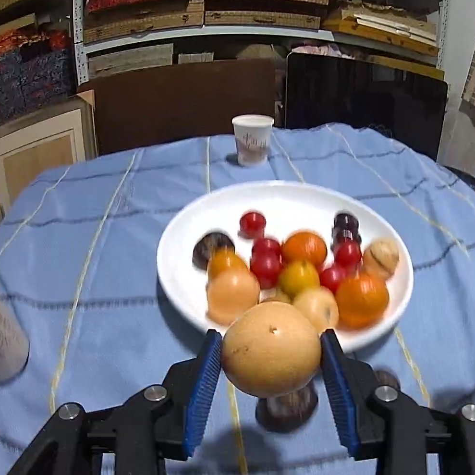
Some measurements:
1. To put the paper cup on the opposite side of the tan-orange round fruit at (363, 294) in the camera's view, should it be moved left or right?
Right.
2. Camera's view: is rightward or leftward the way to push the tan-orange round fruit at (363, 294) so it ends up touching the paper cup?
Leftward.
